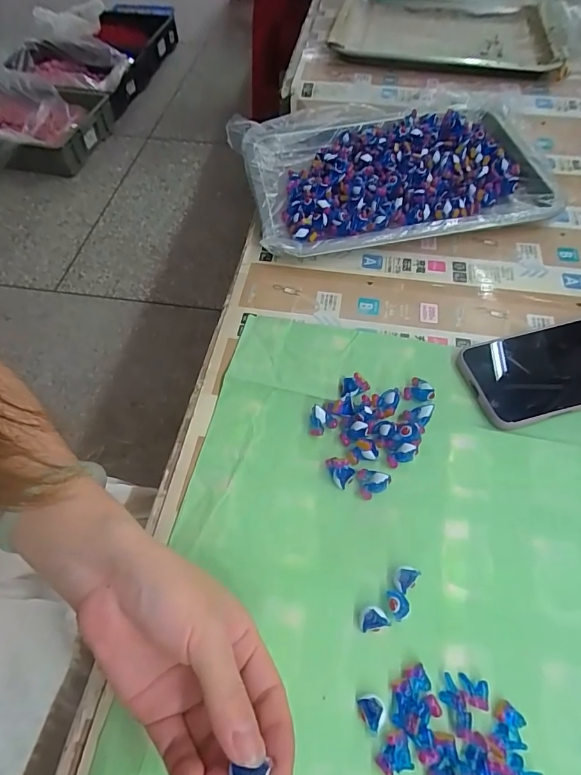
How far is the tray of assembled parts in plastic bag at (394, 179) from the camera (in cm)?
47.6
